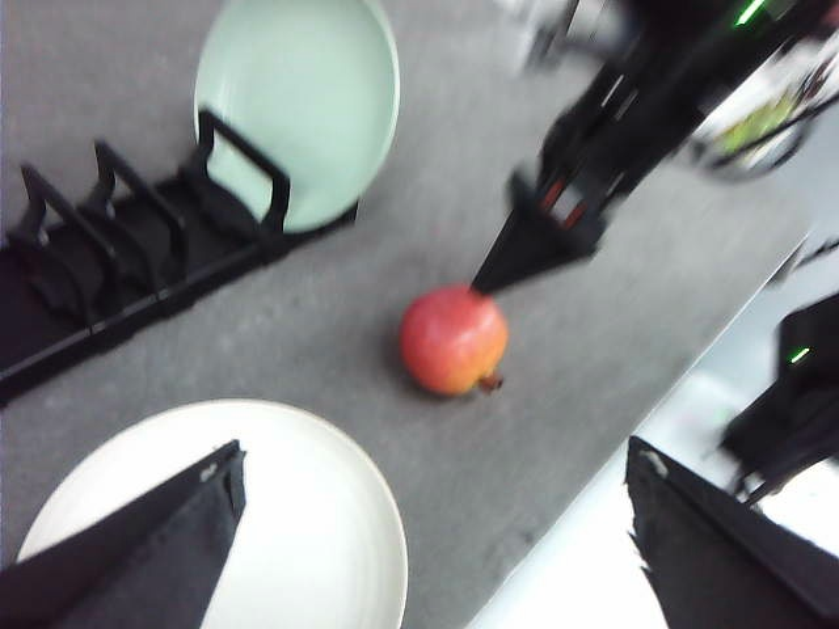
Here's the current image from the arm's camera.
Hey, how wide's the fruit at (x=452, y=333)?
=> 0.078m
